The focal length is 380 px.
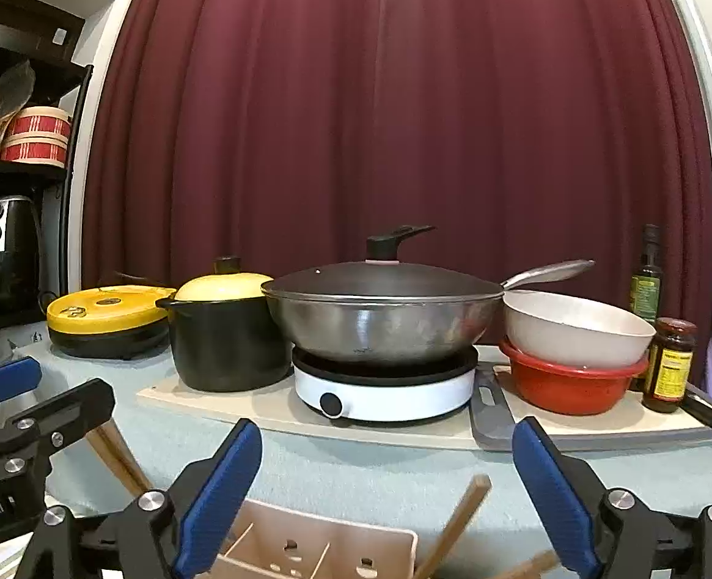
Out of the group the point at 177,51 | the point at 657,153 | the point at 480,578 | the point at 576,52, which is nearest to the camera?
the point at 480,578

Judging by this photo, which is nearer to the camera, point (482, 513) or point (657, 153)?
point (482, 513)

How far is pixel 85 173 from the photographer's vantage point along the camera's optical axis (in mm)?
943

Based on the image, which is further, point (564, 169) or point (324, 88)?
point (324, 88)

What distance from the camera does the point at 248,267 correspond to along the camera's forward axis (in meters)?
0.969

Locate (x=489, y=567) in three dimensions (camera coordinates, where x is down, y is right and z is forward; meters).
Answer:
(0.287, 0.134, 0.294)

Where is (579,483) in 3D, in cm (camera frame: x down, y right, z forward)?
(5.0, 5.8, 7.6)

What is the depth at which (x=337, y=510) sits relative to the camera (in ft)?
1.084

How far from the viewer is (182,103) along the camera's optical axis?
95.6 cm

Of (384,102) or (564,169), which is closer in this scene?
(564,169)

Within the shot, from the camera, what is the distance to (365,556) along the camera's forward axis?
0.215 meters

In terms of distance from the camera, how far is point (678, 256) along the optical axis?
53.3 cm

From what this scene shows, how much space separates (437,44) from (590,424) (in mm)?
840

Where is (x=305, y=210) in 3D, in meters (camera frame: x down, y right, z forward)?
(-0.197, -0.126, 0.914)

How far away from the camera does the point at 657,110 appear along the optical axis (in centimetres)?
53.0

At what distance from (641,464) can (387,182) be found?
72.2 cm

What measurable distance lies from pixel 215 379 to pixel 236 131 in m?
0.711

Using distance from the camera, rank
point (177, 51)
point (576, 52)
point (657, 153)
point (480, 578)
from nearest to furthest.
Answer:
point (480, 578) < point (657, 153) < point (576, 52) < point (177, 51)

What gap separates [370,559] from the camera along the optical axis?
0.214 metres

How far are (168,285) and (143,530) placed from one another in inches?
42.99

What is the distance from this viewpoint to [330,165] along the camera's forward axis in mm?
889

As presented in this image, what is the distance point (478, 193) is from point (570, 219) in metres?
0.219

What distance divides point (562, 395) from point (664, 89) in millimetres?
687
